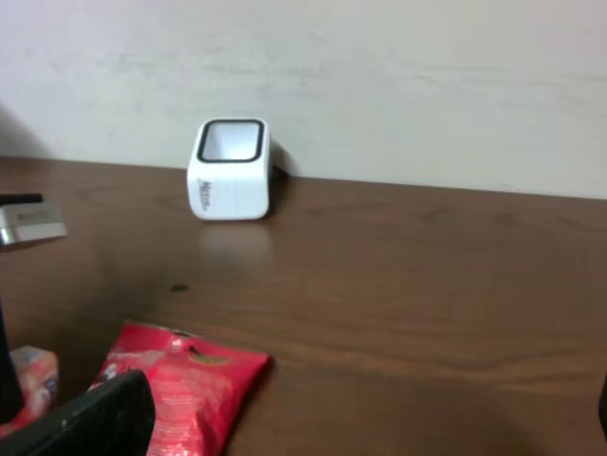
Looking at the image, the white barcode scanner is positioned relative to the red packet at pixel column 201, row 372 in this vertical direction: up.
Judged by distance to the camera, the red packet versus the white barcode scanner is closer.
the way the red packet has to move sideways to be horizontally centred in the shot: right.
